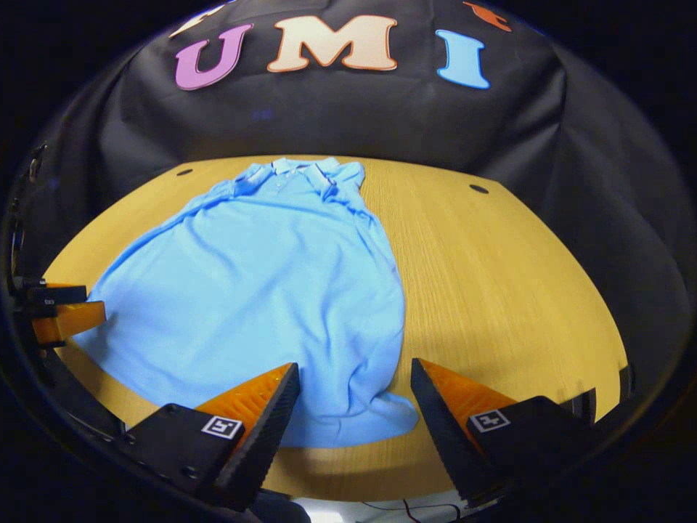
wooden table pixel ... (504, 291)
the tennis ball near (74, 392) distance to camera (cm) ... tennis ball not found
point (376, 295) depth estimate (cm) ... 22.6
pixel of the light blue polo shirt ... (265, 283)
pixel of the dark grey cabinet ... not visible
